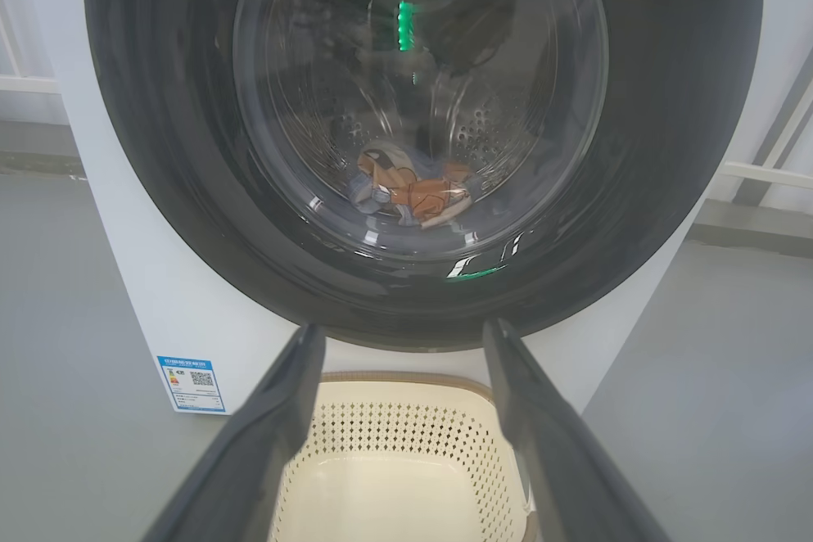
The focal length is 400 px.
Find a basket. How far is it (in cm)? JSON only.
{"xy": [402, 490], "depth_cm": 47.8}
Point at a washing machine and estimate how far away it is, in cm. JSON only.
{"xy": [333, 161], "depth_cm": 39.0}
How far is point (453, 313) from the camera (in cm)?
39.4
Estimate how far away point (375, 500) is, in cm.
46.4
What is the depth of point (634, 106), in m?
0.301
